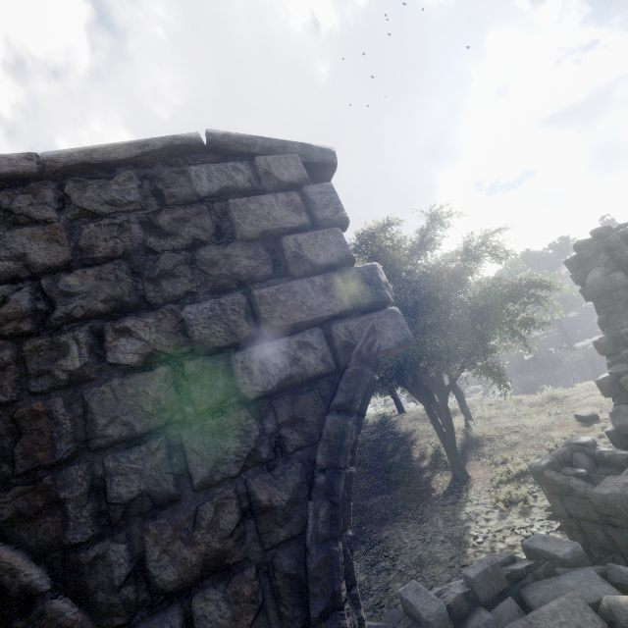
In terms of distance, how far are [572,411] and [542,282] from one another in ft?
31.7

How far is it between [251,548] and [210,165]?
2.82 metres

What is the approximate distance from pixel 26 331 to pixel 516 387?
55.6 meters

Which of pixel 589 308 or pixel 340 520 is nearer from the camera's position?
pixel 340 520

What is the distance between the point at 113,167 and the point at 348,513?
3.14 meters

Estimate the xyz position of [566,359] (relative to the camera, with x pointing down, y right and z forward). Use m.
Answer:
(6.36, 35.23, 43.78)

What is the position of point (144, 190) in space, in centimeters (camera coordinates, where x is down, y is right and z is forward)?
(-99, -136, 252)

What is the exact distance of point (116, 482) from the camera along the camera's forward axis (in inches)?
68.8

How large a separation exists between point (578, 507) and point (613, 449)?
1.40 metres

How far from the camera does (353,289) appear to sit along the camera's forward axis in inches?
98.0

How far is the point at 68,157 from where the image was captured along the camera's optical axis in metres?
2.46

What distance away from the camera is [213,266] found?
93.7 inches

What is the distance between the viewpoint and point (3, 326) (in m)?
1.94

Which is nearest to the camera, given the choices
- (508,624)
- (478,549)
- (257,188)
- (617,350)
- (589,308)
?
(257,188)

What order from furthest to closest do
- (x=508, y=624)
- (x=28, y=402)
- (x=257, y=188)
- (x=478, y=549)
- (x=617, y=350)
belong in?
(x=478, y=549)
(x=617, y=350)
(x=508, y=624)
(x=257, y=188)
(x=28, y=402)

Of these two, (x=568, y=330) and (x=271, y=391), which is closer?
(x=271, y=391)

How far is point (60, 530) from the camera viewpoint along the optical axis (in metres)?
1.62

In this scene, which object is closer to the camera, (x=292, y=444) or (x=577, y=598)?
(x=292, y=444)

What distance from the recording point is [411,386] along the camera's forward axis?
1262 centimetres

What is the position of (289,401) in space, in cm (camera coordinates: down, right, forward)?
(59, -16, 210)

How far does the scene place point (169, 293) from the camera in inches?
87.7

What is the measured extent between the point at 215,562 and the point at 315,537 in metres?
0.55

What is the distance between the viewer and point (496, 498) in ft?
31.4
